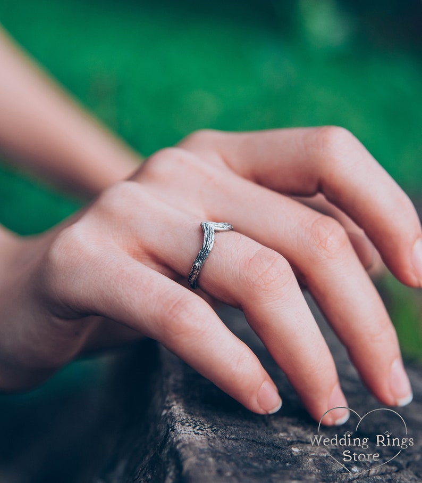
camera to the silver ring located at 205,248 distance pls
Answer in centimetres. Roughly 15.9 centimetres from the viewpoint.
